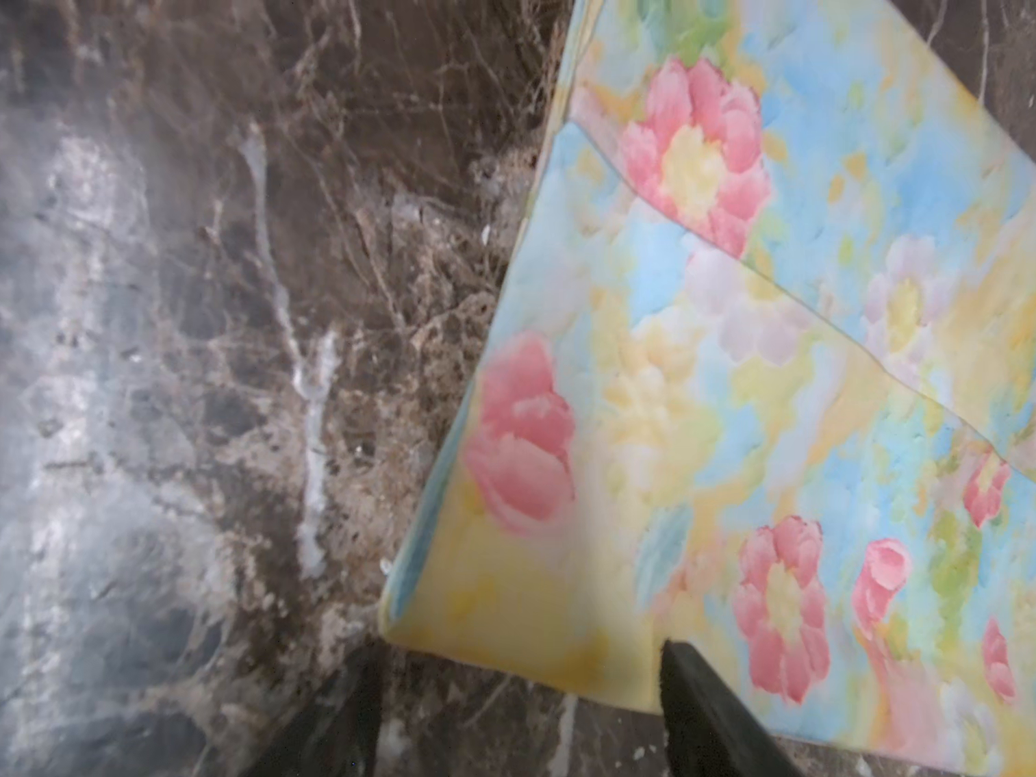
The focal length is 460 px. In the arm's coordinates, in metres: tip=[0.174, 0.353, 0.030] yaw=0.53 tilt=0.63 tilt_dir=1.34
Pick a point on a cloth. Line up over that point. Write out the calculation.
Cloth: pixel (825, 372)
Going straight down, the gripper lands at: (520, 671)
Error right in the image ≈ 0.100 m
Error up in the image ≈ 0.061 m
Image right, in the arm's axes = (cos(yaw), sin(yaw)) = (cos(0.53), sin(0.53)) = (0.863, 0.506)
Image up, in the arm's axes = (-sin(yaw), cos(yaw)) = (-0.506, 0.863)
Move = error right · image right + error up · image up = 0.100 · (0.863, 0.506) + 0.061 · (-0.506, 0.863) = (0.055, 0.103) m
Target = tip + move = (0.174, 0.353) + (0.055, 0.103) = (0.229, 0.456) m
Length of the move = √(0.055² + 0.103²) = 0.117 m
Lined up to begin with (within 0.02 m)? 0.117 ≥ 0.02, so no
